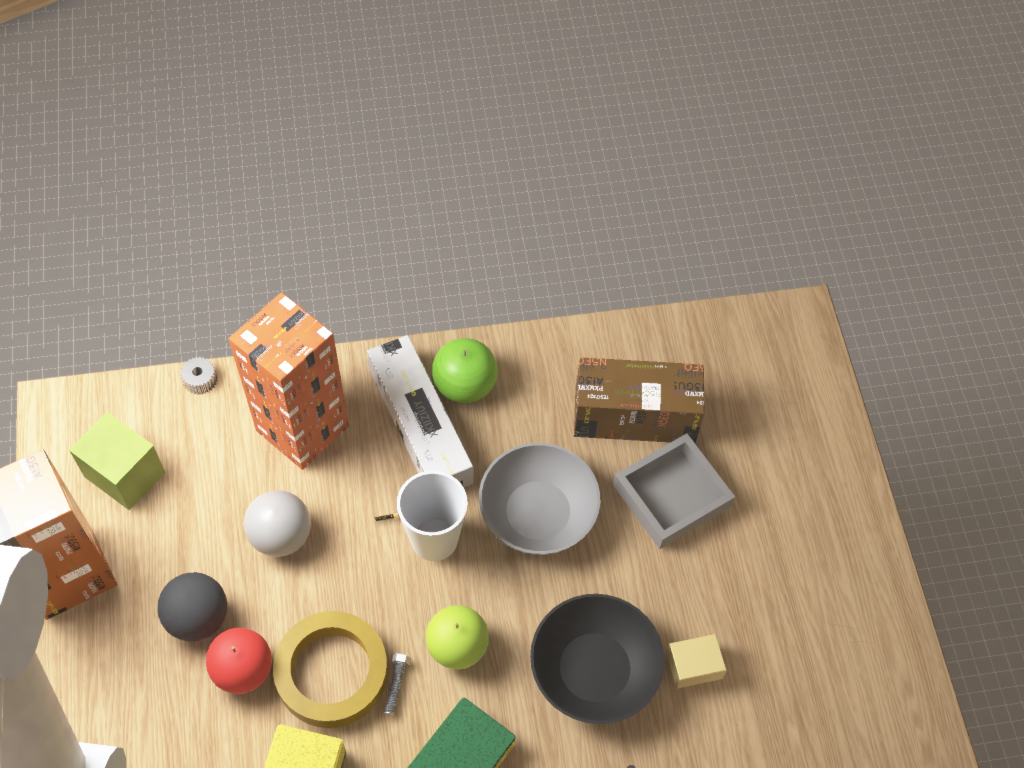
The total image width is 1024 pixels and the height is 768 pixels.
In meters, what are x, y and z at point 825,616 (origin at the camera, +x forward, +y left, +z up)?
(1.408, -0.316, -0.234)

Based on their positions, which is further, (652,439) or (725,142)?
(725,142)

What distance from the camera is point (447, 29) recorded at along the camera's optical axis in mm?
2579

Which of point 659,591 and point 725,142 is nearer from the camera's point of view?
point 659,591

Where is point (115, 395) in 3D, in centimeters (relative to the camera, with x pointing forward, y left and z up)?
(151.2, 42.8, -1.2)

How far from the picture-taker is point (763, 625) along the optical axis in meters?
1.402

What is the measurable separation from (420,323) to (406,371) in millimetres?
789

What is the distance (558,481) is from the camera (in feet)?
4.810

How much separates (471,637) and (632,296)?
1.070 meters

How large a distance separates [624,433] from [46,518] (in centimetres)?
59.0

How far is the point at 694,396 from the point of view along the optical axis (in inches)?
56.97

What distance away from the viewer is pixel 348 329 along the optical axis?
2259 millimetres

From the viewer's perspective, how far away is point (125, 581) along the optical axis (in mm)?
1409

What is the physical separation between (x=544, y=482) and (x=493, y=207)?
1003 mm

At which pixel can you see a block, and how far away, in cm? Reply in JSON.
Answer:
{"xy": [696, 661], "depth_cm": 135.2}

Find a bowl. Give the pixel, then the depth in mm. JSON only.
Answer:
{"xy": [597, 658], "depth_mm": 1377}

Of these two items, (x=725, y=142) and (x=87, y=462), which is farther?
(x=725, y=142)

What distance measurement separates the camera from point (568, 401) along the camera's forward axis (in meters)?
1.521

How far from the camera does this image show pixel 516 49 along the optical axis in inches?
100.75
